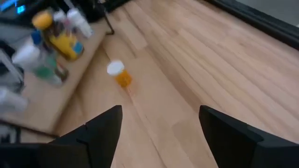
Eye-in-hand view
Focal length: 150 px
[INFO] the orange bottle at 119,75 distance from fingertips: 0.284 m
